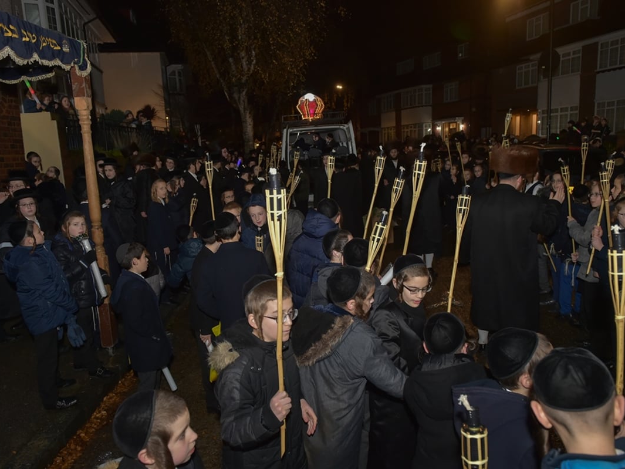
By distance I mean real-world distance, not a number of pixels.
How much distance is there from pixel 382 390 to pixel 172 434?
1.33 meters

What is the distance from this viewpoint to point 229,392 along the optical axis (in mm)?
2682

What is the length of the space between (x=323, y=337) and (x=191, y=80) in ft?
142

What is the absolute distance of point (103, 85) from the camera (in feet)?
113

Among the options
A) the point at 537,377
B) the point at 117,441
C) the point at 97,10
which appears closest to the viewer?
the point at 537,377

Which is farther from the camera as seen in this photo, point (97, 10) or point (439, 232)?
point (97, 10)

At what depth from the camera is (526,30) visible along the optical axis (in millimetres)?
34570

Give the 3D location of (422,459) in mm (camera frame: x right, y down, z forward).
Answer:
(610, 1250, 2842)

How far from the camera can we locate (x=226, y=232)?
178 inches

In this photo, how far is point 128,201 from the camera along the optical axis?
795 cm

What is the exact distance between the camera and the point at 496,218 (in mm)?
5138

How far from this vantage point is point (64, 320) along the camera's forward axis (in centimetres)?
508

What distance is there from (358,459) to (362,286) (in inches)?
49.6

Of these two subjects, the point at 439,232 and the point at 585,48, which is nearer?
the point at 439,232

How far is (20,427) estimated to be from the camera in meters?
4.63

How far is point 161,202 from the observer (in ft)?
25.0

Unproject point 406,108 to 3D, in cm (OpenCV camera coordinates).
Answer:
(897, -1194, 4856)

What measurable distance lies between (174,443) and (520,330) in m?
1.68

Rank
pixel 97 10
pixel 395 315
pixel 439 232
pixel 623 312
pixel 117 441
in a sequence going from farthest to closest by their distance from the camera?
pixel 97 10 → pixel 439 232 → pixel 395 315 → pixel 623 312 → pixel 117 441

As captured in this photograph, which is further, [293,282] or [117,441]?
[293,282]

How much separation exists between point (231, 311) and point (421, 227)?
514cm

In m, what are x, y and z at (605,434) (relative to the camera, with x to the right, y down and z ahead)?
(0.95, 0.65, 1.67)

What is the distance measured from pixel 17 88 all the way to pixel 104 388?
760cm
